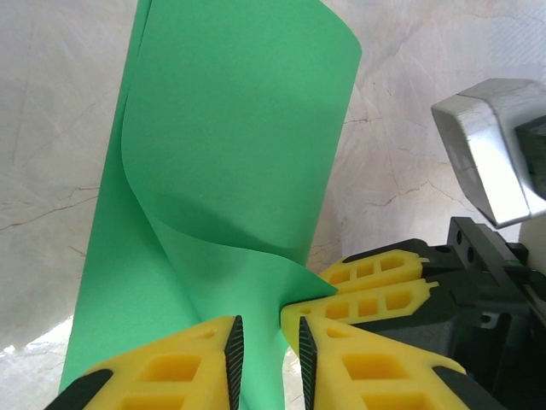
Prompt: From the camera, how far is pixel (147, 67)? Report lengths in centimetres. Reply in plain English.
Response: Approximately 10.0 centimetres.

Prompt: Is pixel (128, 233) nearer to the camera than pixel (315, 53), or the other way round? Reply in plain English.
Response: Should be pixel (128, 233).

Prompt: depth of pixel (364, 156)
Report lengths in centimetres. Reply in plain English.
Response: Depth: 17.4 centimetres.

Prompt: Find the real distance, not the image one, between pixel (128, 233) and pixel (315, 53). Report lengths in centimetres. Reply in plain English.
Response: The distance is about 10.3 centimetres.

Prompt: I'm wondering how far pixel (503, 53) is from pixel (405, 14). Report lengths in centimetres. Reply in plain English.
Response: ~14.3 centimetres

